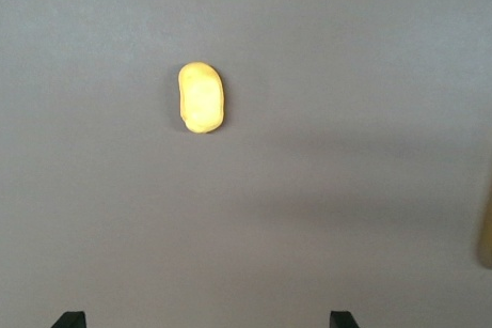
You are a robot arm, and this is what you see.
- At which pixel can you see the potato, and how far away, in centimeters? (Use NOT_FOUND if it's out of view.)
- (201, 99), 52.6 cm
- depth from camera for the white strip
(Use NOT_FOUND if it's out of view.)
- NOT_FOUND
